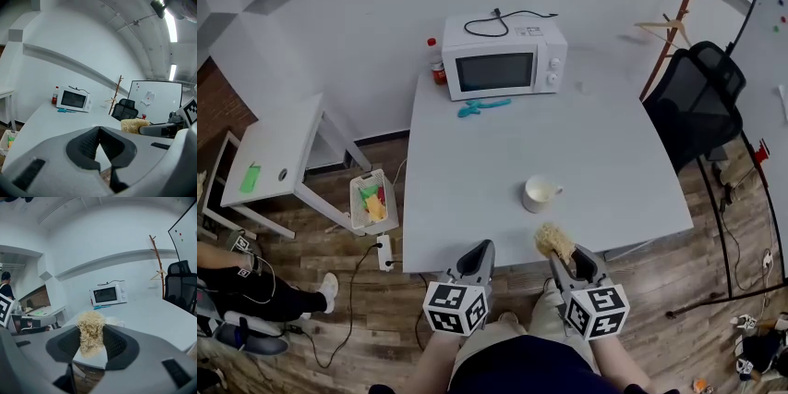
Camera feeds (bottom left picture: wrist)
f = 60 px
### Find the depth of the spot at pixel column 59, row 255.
It's 109.4 centimeters away.

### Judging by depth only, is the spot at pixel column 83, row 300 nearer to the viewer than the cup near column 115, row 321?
No.

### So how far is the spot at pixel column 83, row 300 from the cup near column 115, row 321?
I get 112.3 centimeters.

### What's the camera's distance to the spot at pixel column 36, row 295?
The spot at pixel column 36, row 295 sits about 165.7 centimeters away.

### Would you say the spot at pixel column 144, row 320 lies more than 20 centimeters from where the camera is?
Yes.

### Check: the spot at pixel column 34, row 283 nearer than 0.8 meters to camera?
No.

